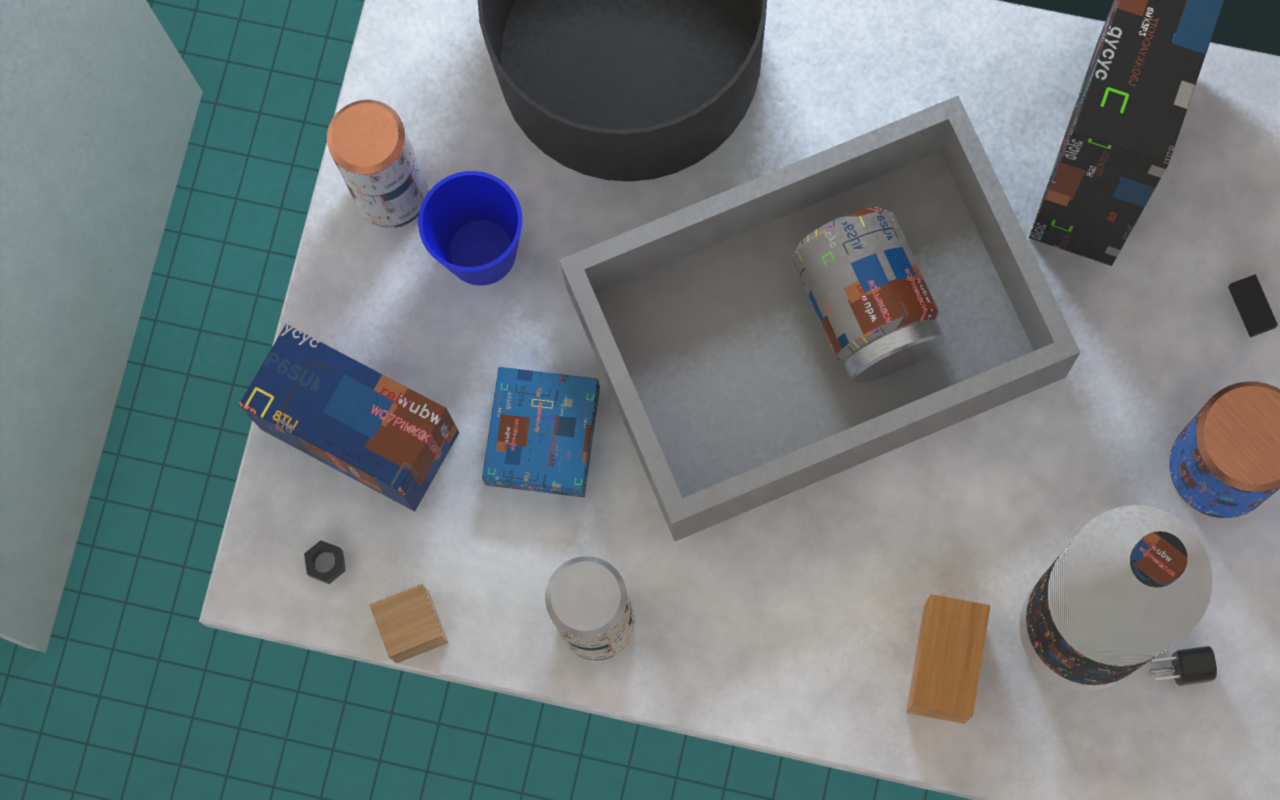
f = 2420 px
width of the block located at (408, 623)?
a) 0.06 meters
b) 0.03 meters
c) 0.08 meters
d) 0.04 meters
d)

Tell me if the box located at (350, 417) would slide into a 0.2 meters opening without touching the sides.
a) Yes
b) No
a)

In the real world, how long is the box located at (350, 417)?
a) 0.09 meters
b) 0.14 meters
b)

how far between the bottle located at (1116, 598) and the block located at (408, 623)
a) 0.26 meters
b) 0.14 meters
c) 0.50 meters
c)

